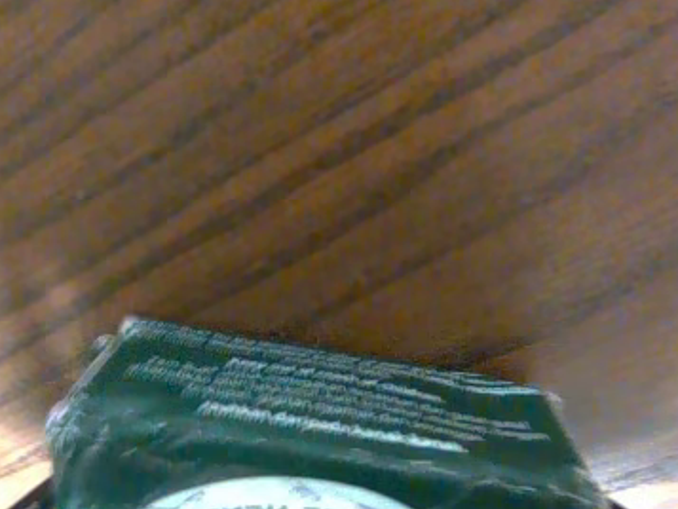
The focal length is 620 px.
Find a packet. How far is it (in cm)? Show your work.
Pixel: (308, 490)
Endpoints: (54, 479), (589, 479)
Span in the image = 589 - 54 = 535 px
True span ~ 5.9 cm
Distance = focal length * true span / span in the image = 620 * 5.9 / 535 = 6.8 cm
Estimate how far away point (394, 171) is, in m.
0.078
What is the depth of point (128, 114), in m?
0.079
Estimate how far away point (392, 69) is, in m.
0.074
